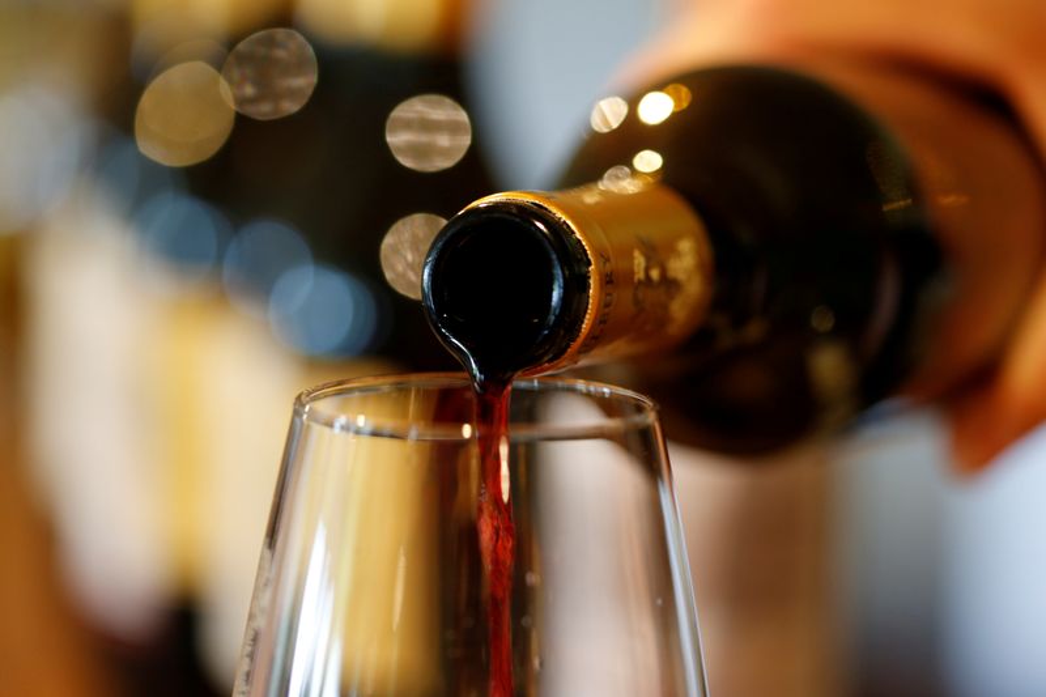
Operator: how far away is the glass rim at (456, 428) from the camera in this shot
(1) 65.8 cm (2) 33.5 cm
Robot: 2
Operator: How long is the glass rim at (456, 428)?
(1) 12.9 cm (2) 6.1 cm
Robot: 2
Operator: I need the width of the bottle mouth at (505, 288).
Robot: 3.0 cm.
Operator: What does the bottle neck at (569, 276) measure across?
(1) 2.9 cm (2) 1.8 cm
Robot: 1
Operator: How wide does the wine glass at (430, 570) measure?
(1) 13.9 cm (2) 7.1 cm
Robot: 2
